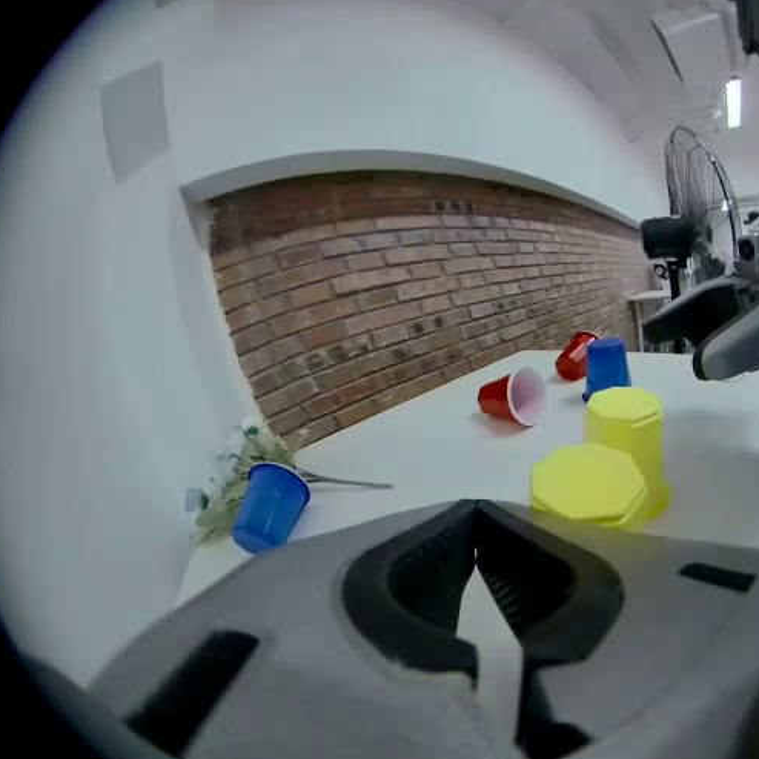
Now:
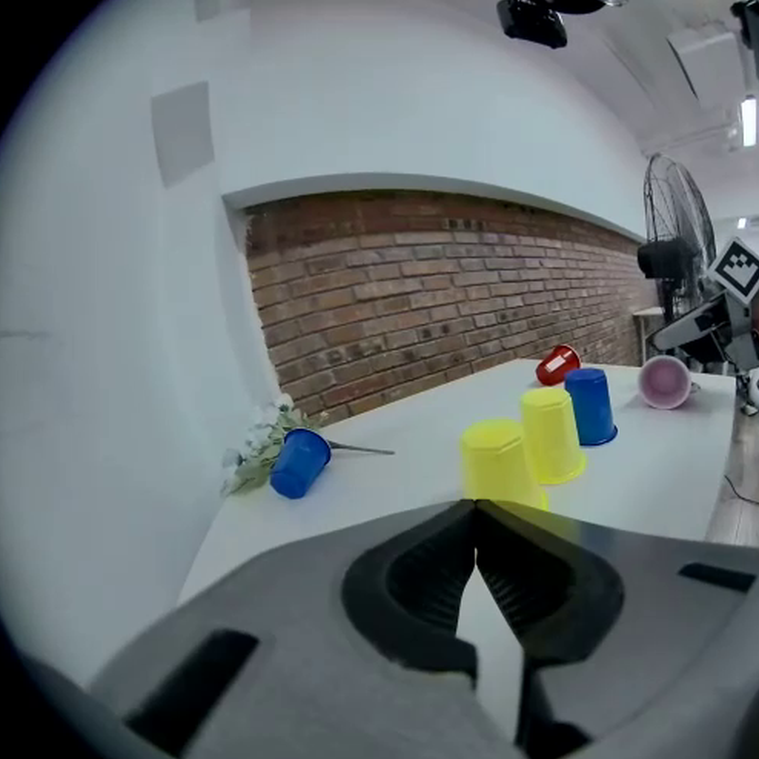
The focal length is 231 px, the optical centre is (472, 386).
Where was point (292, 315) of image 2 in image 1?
[264, 317]
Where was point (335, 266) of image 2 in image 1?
[310, 258]
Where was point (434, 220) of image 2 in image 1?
[418, 203]
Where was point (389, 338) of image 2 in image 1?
[376, 336]
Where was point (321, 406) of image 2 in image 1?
[304, 419]
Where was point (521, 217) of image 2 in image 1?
[512, 199]
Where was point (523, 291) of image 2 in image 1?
[519, 277]
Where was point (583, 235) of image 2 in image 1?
[575, 219]
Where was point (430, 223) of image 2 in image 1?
[415, 206]
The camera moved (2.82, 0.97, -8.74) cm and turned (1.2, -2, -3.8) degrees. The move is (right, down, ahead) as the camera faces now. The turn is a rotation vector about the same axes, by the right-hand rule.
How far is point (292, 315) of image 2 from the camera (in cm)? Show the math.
Same point in image 1: (264, 317)
Lens distortion: too large to triangulate
Depth by eye ~ 57.4 cm
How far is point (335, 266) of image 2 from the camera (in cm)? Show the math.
Same point in image 1: (310, 258)
Lens distortion: too large to triangulate
Depth by eye ~ 62.1 cm
